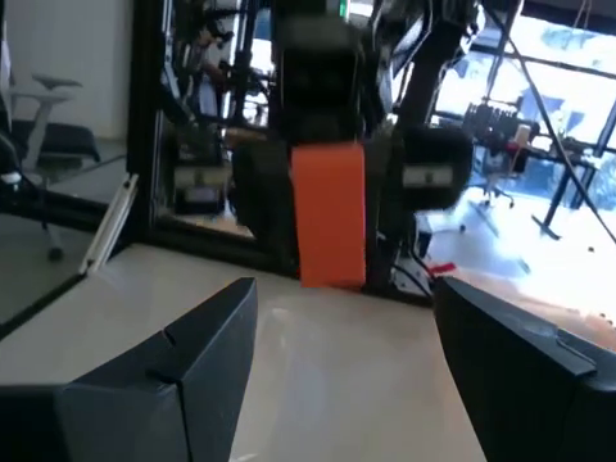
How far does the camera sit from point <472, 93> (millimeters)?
3769 millimeters.
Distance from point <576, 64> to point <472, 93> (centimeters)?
103.5 centimeters.
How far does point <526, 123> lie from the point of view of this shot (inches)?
142.2 inches.
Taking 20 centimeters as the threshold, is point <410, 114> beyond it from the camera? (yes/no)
Yes.
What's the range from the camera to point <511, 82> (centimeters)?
367.5 centimeters.
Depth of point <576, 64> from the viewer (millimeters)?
3789 millimeters.
